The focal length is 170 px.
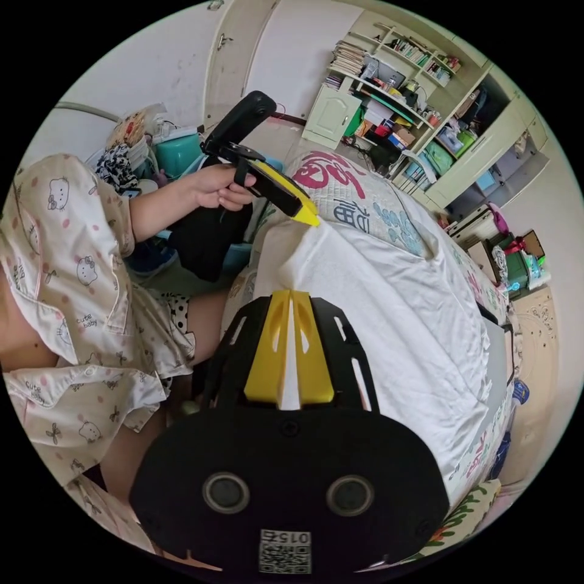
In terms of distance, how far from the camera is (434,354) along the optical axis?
0.309m

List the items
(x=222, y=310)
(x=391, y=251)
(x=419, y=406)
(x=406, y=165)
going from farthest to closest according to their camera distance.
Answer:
1. (x=406, y=165)
2. (x=222, y=310)
3. (x=391, y=251)
4. (x=419, y=406)

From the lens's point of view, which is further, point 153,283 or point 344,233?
point 153,283

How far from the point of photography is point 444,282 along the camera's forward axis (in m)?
0.424

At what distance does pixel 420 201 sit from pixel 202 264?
343.7 cm

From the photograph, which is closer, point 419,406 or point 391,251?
point 419,406

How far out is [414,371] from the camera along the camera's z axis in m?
0.279

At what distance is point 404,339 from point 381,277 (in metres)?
0.138

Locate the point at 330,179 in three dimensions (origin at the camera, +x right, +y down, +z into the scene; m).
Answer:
(0.109, -0.331, 0.419)

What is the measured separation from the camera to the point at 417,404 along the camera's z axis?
0.253m

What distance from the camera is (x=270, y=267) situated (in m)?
0.272

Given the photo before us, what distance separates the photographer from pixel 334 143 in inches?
77.13

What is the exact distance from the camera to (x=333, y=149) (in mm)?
2004

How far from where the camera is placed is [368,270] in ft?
1.019

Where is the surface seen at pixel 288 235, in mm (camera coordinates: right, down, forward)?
(-7, -102, 286)

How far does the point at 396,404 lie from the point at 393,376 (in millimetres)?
57

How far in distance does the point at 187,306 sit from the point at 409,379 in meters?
0.654

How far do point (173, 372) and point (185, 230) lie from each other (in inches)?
18.23

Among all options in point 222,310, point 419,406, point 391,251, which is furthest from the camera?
point 222,310

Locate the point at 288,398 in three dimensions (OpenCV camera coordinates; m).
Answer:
(-0.005, 0.145, 0.214)

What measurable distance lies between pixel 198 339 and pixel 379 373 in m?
0.522

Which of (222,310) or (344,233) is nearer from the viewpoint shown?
(344,233)

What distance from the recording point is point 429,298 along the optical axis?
0.371 meters
